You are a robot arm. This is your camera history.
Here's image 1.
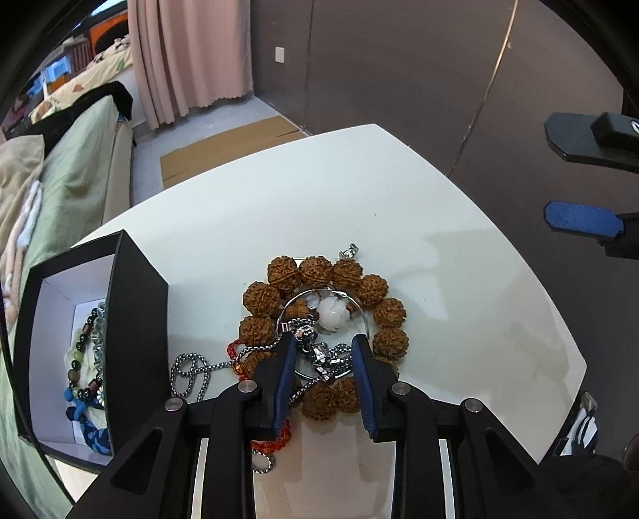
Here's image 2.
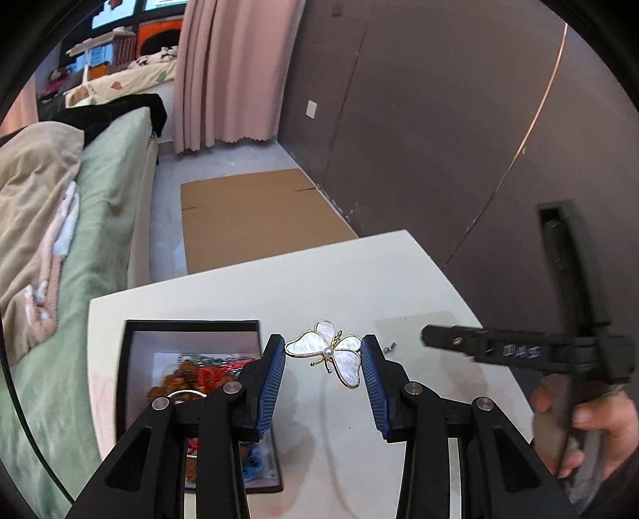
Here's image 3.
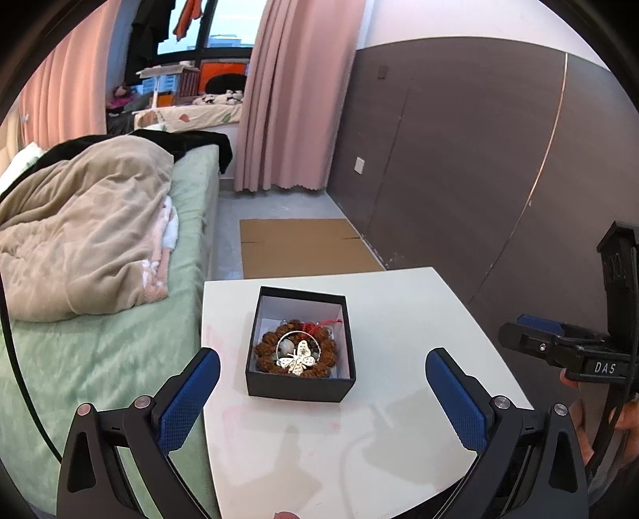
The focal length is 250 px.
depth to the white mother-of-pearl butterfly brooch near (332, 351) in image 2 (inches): 5.2
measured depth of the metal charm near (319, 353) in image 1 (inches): 4.7
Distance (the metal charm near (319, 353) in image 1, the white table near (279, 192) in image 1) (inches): 5.1
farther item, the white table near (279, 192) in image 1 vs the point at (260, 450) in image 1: white table near (279, 192) in image 1
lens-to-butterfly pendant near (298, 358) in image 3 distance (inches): 10.2
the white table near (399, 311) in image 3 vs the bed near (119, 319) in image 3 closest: bed
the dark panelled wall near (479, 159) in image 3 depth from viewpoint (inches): 24.9
